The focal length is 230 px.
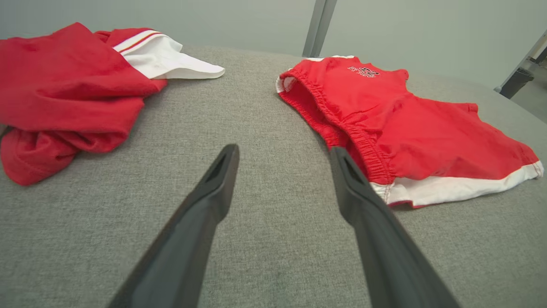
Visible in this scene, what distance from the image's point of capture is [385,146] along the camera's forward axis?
21.4cm

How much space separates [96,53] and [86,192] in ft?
0.46

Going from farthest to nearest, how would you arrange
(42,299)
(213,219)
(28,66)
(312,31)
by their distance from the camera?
(312,31) → (28,66) → (42,299) → (213,219)

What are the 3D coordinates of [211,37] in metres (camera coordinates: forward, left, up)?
(0.660, 0.186, 0.347)

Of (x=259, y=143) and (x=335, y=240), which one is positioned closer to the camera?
(x=335, y=240)

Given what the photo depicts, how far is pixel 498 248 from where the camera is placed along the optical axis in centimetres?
20.8

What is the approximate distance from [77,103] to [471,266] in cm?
35.1

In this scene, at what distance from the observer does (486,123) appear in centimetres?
32.9

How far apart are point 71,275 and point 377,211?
0.18m

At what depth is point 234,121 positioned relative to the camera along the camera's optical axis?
0.809ft

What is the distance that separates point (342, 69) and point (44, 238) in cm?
42.3

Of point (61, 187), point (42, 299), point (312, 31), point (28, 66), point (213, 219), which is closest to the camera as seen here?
point (213, 219)

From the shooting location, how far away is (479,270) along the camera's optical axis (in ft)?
0.63

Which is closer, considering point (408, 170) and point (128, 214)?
point (128, 214)

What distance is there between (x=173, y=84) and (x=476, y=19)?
103.2 cm

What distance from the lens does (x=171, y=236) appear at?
0.06 metres

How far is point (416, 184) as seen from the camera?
22.3cm

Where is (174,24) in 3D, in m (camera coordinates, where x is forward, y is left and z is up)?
(0.619, 0.280, 0.365)

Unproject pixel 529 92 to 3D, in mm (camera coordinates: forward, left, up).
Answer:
(1039, -1285, 302)

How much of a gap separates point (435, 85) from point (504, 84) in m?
0.90

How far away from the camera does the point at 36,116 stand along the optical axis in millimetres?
153

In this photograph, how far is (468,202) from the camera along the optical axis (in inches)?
9.14
